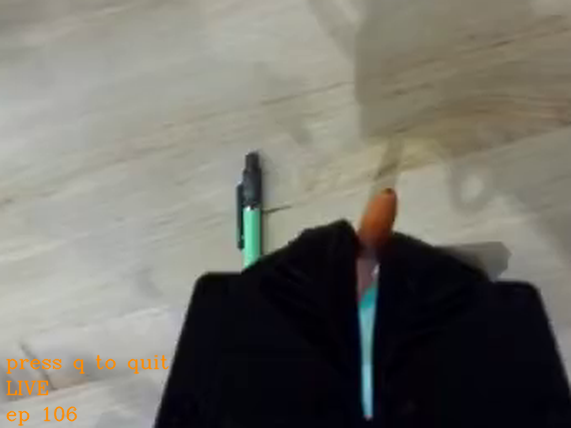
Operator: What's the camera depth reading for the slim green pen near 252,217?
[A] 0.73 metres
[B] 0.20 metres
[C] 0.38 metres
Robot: C
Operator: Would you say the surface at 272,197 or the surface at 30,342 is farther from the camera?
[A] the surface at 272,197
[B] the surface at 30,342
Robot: B
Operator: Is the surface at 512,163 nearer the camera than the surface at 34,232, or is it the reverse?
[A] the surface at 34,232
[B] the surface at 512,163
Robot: B
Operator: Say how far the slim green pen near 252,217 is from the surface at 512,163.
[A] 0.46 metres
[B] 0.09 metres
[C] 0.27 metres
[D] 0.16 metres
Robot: D
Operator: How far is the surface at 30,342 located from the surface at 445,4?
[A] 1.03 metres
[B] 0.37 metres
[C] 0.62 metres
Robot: B
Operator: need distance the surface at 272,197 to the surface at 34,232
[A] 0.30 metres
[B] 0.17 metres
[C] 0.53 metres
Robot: B
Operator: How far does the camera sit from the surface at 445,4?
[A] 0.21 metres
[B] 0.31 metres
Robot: B
